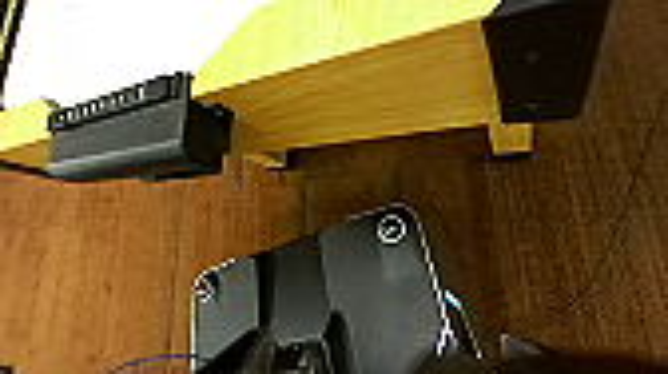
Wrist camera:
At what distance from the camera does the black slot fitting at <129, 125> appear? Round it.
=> 13in.
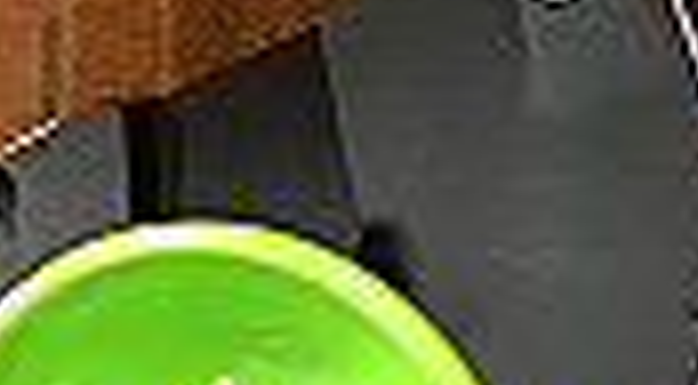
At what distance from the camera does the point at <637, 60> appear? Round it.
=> 17in.
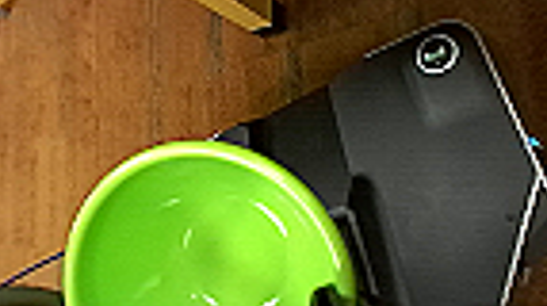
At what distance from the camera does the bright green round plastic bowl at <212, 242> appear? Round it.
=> 7in.
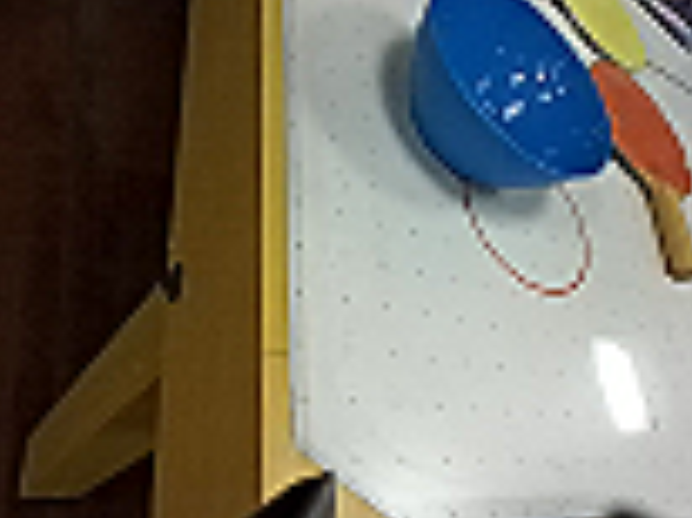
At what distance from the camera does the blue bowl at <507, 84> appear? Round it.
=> 17in.
